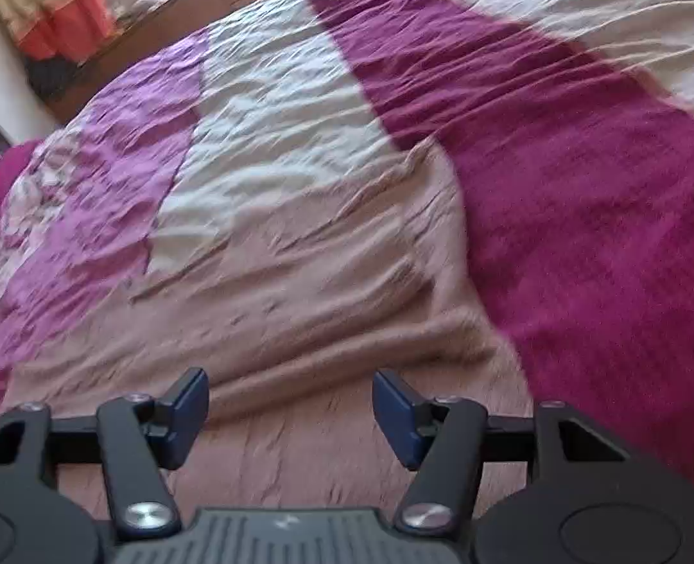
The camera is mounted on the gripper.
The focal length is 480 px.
* **farther of the spot at pixel (256,504) and the spot at pixel (233,426):** The spot at pixel (233,426)
* **the spot at pixel (134,194) distance from lens:** 0.686 m
* **the spot at pixel (341,153) range from camera:** 0.418 m
* **the spot at pixel (52,288) depth:** 0.613 m
* **the spot at pixel (2,95) z-depth:** 1.819 m
* **the spot at pixel (619,304) depth (from camera):** 0.182 m
* **range the spot at pixel (619,304) to the spot at pixel (52,288):** 0.700 m
